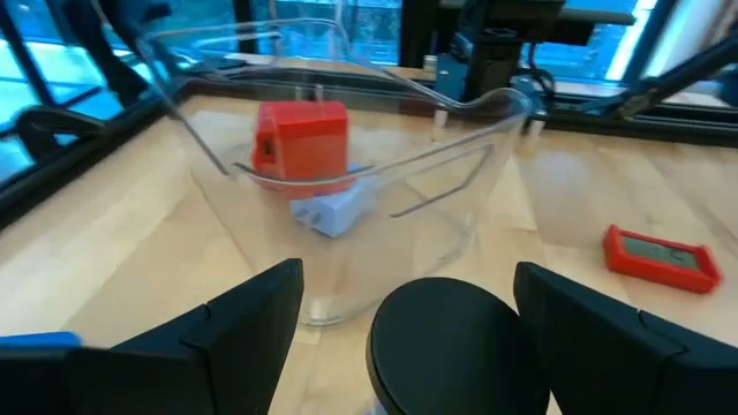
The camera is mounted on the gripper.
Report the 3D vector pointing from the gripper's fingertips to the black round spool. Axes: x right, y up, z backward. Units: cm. (0.8, -1.4, 1.5)
